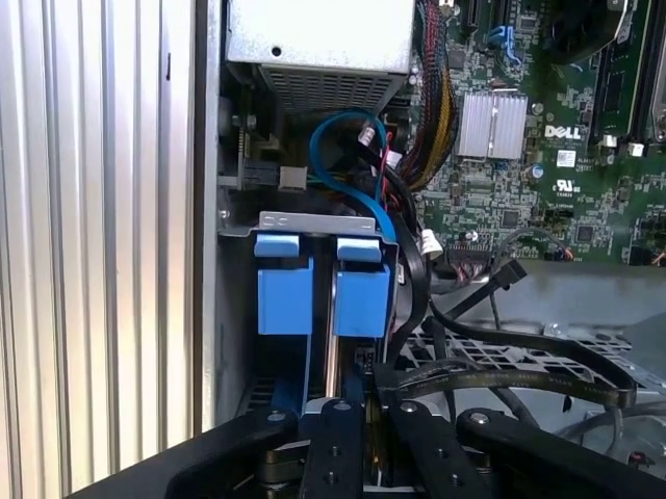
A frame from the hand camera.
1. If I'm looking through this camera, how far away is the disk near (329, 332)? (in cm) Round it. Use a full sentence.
The camera sees the disk near (329, 332) at a depth of 17 cm.
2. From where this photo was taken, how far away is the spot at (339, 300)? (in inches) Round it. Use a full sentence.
The camera is separated from the spot at (339, 300) by 6 in.
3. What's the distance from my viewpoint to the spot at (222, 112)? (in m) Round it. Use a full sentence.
The spot at (222, 112) lies at roughly 0.15 m from the camera.
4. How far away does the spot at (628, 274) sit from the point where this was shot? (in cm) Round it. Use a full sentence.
Looking through the camera, the spot at (628, 274) is about 32 cm away.
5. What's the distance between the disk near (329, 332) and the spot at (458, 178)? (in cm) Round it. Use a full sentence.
The straight-line distance between the disk near (329, 332) and the spot at (458, 178) is 17 cm.
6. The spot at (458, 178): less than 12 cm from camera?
Nope.
